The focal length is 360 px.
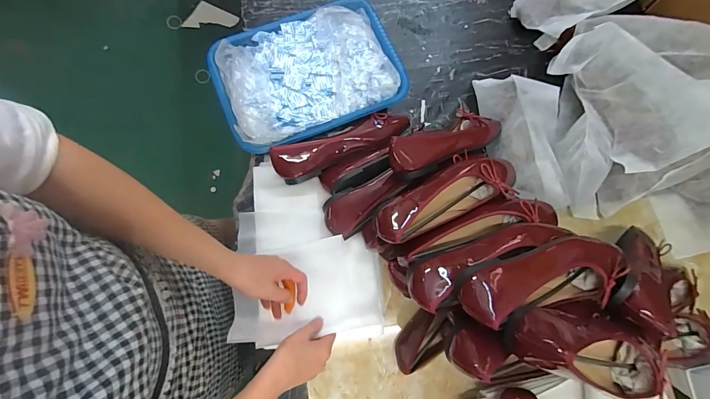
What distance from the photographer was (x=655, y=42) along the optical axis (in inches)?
25.87

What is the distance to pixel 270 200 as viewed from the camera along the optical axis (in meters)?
0.64

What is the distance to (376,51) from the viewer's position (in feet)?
2.14

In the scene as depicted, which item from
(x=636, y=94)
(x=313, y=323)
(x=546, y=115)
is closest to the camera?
(x=313, y=323)

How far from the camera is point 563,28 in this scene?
69.3 cm

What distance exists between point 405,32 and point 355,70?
0.21 metres

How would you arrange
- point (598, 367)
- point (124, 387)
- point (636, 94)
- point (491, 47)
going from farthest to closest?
point (491, 47) → point (636, 94) → point (598, 367) → point (124, 387)

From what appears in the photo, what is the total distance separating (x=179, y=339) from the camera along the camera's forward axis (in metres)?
0.45

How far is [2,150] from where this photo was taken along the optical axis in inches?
10.72

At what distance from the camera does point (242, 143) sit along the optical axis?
61.7 centimetres

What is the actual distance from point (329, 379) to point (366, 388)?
0.06m

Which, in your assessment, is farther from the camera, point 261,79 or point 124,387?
point 261,79

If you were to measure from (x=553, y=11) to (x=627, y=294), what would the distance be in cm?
58.5

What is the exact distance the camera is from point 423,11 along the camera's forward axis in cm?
78.9

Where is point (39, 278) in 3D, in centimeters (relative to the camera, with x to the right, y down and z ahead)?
(-20.5, 5.2, 23.1)

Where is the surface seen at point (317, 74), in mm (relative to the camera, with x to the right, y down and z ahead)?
(-69, -229, 651)

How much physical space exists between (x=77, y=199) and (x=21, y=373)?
184mm

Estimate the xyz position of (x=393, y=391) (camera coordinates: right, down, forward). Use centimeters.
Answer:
(6.3, 31.5, 58.3)

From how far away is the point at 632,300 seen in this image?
433 mm

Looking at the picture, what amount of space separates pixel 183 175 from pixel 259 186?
1014mm

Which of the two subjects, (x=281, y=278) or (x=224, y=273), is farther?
(x=281, y=278)

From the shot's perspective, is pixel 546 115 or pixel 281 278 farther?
pixel 546 115

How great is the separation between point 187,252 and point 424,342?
1.243 ft
